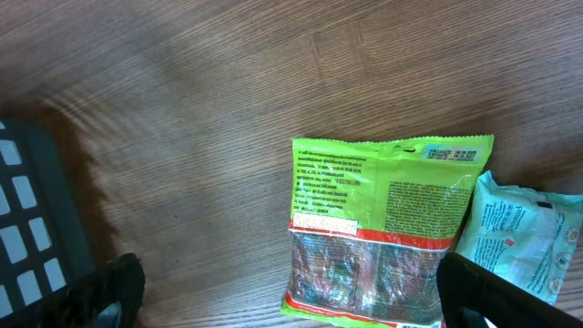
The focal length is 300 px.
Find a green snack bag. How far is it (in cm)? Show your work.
Location: (383, 191)
Edges: (290, 221), (453, 234)
Apparent size = sqrt((453 - 290)**2 + (234 - 221)**2) = 164 px
Actual size ~ 12.2 cm
Depth = focal length * actual size / apparent size = 300 * 12.2 / 164 = 22.3 cm
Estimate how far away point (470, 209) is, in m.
0.224
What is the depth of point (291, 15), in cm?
24.1
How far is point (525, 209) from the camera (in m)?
0.202
